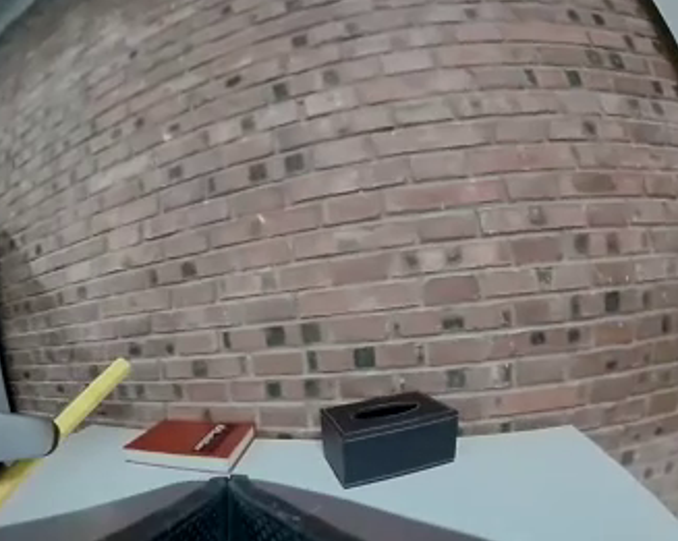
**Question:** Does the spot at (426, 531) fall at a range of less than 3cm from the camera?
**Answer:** no

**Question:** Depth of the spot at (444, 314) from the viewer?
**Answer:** The depth is 61.3cm.

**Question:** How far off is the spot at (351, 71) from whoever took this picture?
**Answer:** Close to 64.2cm.

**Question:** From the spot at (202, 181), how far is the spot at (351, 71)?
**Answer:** roughly 39.8cm

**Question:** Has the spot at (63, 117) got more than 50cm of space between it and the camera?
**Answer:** yes

